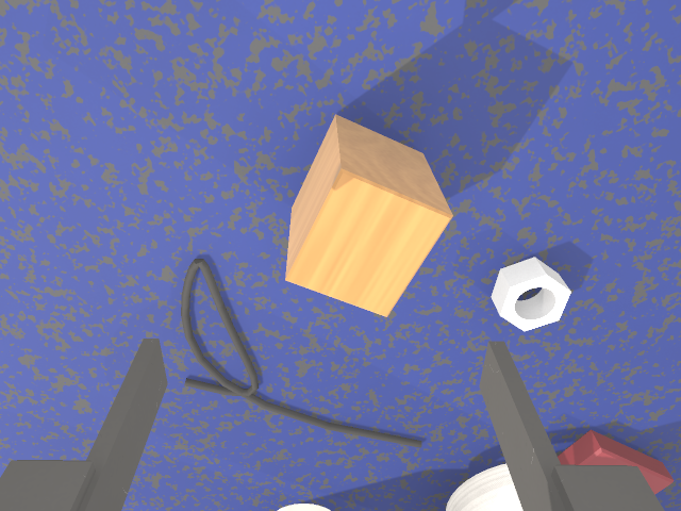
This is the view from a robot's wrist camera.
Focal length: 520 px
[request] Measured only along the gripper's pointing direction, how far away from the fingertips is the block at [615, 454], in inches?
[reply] 3.6 in.
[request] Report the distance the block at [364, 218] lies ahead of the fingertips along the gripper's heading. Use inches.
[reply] 1.8 in.
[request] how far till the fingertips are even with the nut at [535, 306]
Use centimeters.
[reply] 9.4 cm.
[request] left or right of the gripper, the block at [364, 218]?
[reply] Right.
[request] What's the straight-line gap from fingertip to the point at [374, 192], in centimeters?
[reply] 5.2 cm.
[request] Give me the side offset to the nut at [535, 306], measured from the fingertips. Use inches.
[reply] Right 3.6 in.
